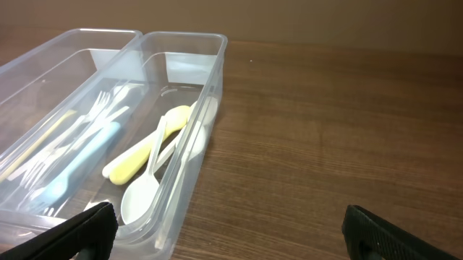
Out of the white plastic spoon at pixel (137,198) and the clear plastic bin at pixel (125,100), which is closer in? white plastic spoon
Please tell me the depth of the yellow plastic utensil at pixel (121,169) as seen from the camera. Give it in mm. 275
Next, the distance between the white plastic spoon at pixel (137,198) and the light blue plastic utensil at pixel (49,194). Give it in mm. 105
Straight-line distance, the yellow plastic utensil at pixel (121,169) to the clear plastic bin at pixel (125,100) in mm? 157
